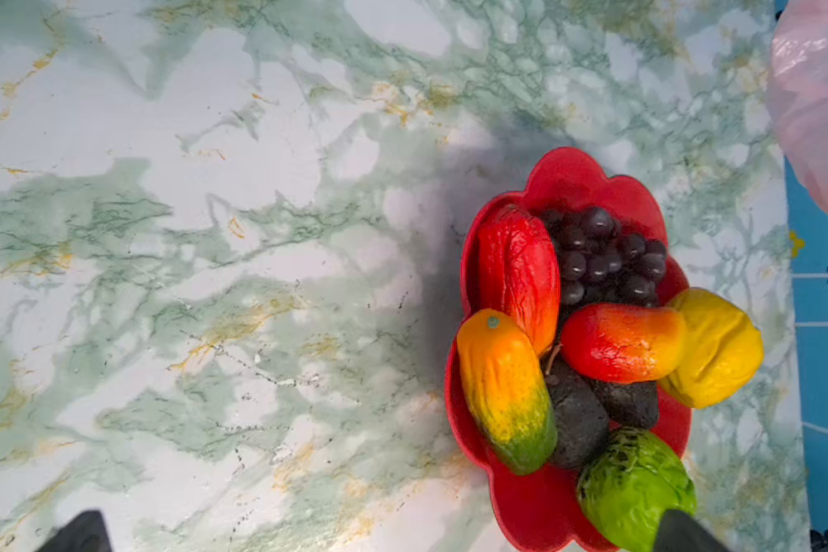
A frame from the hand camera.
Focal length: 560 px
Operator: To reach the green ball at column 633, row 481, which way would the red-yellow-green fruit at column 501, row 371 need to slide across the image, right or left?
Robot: right
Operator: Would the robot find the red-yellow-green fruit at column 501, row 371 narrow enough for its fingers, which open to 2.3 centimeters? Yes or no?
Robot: no
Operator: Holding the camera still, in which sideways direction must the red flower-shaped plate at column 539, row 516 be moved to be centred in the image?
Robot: left
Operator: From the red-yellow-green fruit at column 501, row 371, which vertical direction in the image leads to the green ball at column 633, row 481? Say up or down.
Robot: down
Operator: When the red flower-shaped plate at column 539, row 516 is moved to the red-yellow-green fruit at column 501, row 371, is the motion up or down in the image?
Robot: up
